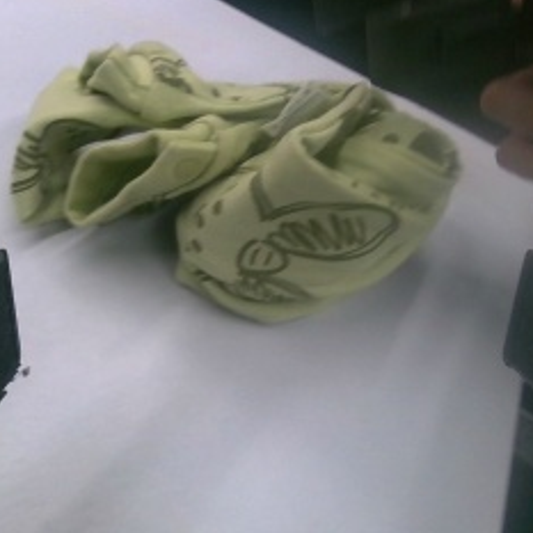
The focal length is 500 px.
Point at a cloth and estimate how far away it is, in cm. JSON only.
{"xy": [239, 191], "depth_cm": 18.0}
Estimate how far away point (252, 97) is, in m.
0.196
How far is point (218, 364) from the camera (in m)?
0.190
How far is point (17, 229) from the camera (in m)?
0.209
